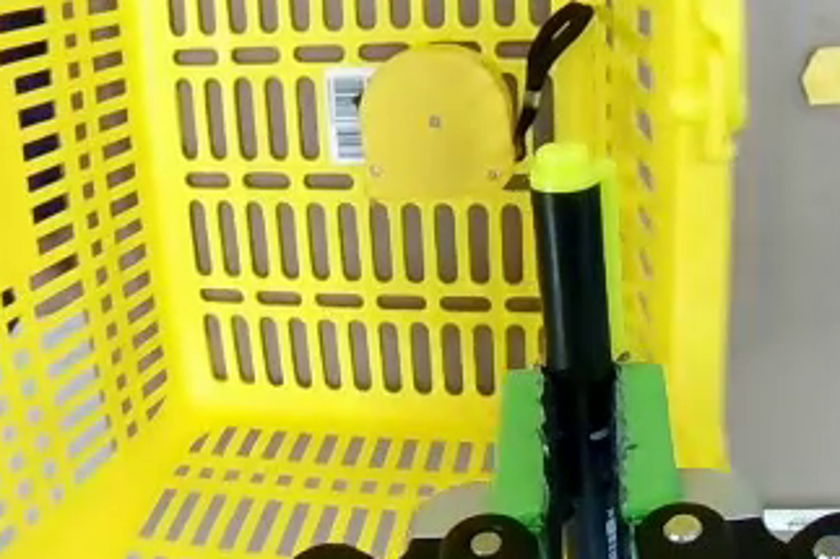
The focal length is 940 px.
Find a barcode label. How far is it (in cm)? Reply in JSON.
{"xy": [347, 84], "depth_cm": 37.3}
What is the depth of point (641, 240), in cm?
23.1
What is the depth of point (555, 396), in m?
0.138
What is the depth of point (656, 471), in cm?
11.8
